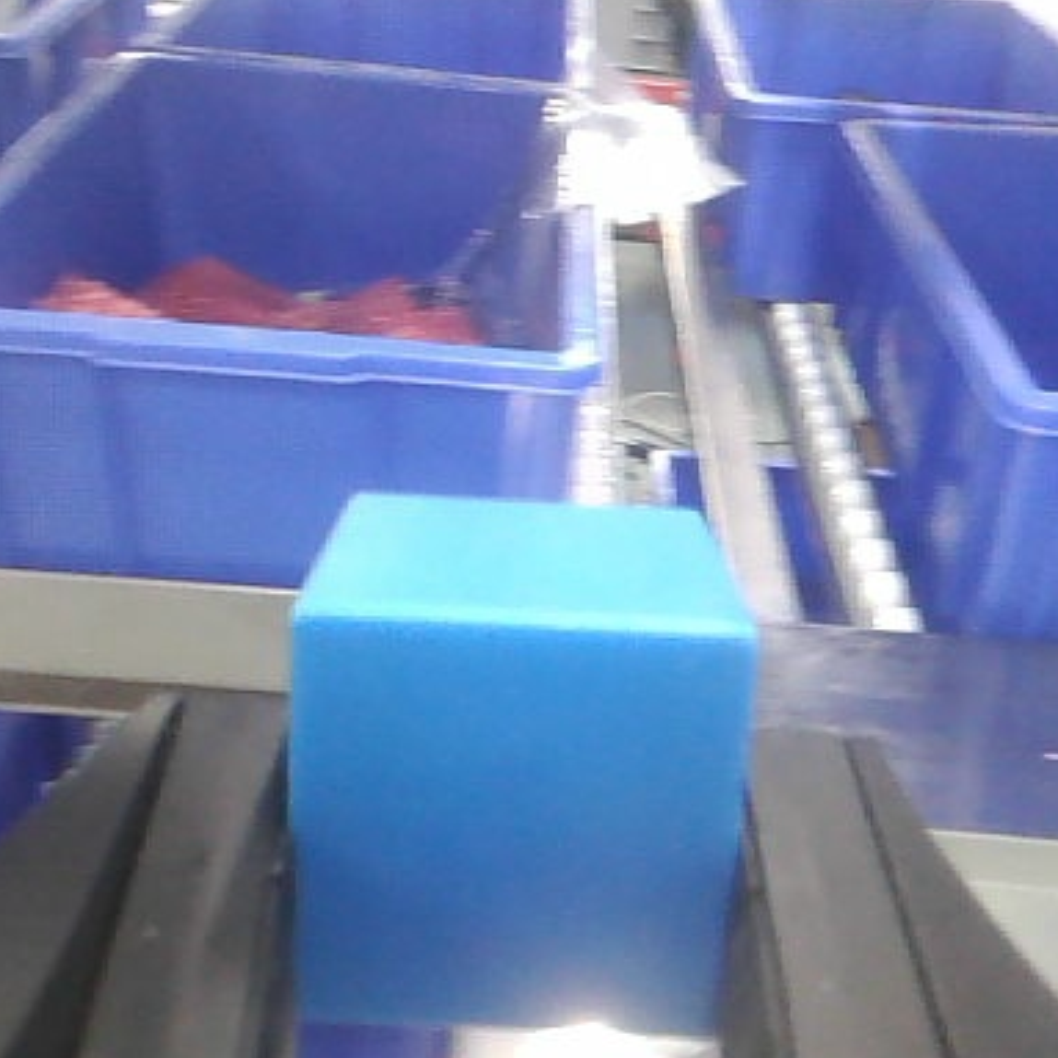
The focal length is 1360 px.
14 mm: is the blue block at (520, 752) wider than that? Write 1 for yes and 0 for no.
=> 1
